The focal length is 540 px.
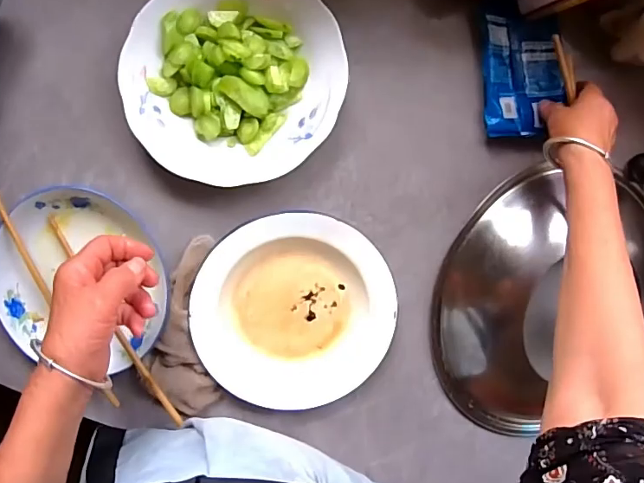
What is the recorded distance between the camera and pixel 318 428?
0.554 meters

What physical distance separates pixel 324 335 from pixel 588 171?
296 mm

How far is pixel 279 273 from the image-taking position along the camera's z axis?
20.21 inches

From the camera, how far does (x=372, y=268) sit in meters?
0.505

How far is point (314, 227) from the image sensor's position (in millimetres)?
501

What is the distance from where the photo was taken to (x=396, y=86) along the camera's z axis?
1.651 ft

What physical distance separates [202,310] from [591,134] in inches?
15.02

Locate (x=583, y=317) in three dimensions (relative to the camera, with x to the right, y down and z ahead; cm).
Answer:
(18.5, 5.4, 34.4)

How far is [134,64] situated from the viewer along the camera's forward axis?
17.02 inches

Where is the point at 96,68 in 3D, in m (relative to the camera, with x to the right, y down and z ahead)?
(-0.216, -0.165, 0.462)

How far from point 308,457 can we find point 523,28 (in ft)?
1.521

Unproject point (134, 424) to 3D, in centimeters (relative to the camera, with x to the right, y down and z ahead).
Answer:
(-20.4, 19.8, 53.4)

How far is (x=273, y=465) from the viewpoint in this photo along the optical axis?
40.2 cm

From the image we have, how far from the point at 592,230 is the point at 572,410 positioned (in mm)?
137

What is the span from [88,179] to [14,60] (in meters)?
0.147

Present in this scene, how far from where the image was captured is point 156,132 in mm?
449

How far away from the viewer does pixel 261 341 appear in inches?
20.49

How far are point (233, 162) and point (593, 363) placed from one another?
332 millimetres
